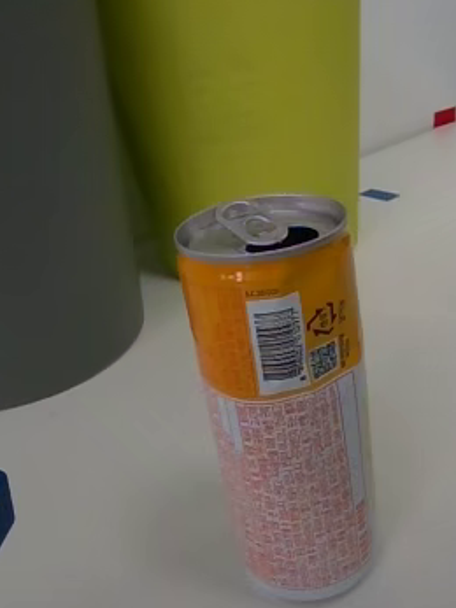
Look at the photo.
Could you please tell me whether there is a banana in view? No, there isn't.
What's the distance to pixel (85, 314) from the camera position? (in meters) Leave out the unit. 0.393
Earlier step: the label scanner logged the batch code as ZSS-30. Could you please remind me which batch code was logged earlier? ZSS-30
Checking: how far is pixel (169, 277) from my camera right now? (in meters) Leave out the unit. 0.530
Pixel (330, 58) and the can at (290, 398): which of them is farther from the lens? pixel (330, 58)
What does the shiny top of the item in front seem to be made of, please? It seems to be made of metal.
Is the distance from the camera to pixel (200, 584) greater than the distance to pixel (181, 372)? no
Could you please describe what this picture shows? An opened orange and pale pink drink can stands on a white surface, with a dark grey rounded object and a yellow-green one behind it.
